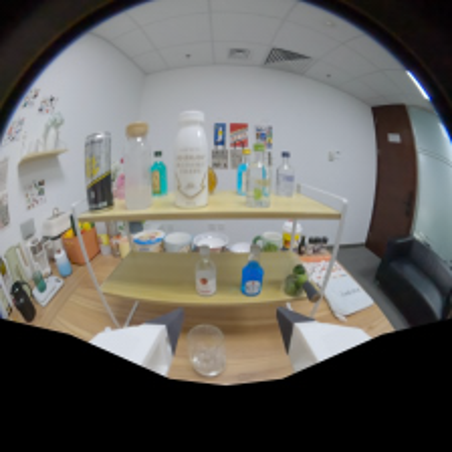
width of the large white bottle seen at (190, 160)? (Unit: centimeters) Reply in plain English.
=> For the large white bottle seen at (190, 160), the width is 4.4 centimeters.
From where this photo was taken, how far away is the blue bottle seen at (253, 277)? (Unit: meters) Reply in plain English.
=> The blue bottle seen at (253, 277) is at a depth of 0.301 meters.
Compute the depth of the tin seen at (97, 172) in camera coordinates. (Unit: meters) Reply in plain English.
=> In this image, the depth of the tin seen at (97, 172) is roughly 0.229 meters.
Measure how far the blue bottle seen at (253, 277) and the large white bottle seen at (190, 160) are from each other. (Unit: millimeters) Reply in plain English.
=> Measured point to point, the blue bottle seen at (253, 277) and the large white bottle seen at (190, 160) are 218 millimeters apart.
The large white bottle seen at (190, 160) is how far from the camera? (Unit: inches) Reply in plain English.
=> In camera coordinates, the large white bottle seen at (190, 160) has a depth of 9.1 inches.
